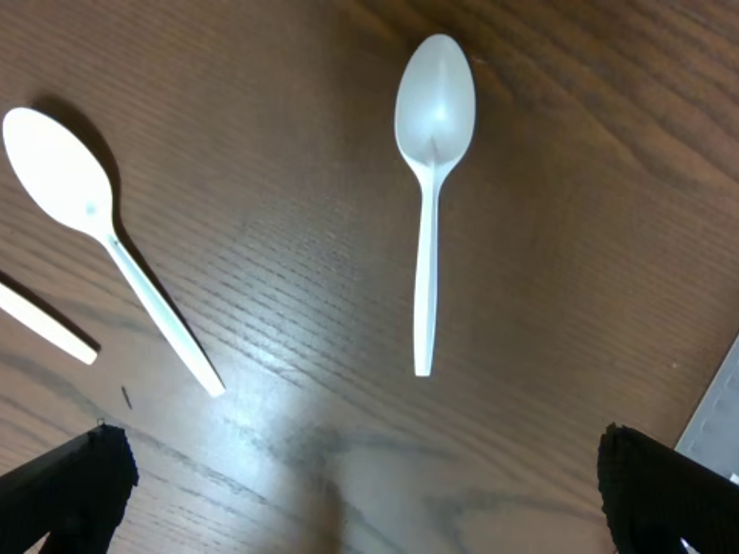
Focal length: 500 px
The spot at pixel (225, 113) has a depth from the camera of 243 millimetres.
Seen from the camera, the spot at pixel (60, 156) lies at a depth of 235 millimetres.
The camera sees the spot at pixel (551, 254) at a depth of 262 millimetres.
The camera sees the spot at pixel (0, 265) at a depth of 254 millimetres.
